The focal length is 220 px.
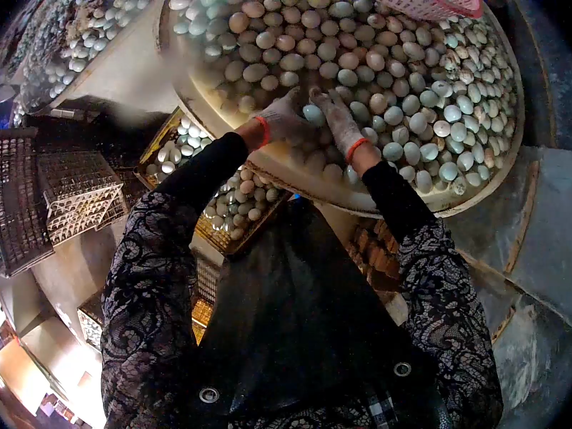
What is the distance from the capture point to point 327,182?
1.347 ft

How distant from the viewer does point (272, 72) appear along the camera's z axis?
1.261 feet

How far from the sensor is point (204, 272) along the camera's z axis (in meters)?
1.326

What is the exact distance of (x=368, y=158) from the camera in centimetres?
35.7

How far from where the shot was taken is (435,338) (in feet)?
0.482

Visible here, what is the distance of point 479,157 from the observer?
36.3 centimetres

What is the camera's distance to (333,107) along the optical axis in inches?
14.08

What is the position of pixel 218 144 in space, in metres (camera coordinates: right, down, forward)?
(-0.091, -0.095, 0.275)

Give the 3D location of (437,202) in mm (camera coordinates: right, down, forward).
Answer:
(336, -29, 401)

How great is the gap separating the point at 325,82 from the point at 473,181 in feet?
1.378

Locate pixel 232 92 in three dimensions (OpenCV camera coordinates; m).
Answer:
(-0.106, -0.250, 0.386)

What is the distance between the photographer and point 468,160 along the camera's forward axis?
373 millimetres

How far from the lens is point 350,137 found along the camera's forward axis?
35.3cm
